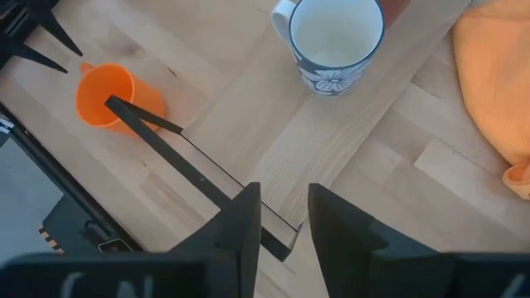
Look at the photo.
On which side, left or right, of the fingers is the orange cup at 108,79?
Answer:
Left.
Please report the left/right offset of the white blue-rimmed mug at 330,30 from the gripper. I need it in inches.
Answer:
Right 2.0 in.
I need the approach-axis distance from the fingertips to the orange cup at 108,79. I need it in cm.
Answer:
Approximately 28.4 cm.
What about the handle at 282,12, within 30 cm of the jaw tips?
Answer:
Yes.
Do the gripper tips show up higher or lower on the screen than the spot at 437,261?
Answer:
Higher.
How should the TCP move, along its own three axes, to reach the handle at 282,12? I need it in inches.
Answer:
Right 0.3 in / up 3.5 in / forward 7.7 in.
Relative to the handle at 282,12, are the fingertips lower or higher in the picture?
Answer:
Lower.
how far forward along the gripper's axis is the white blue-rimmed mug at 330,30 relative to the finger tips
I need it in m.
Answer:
Approximately 0.174 m.
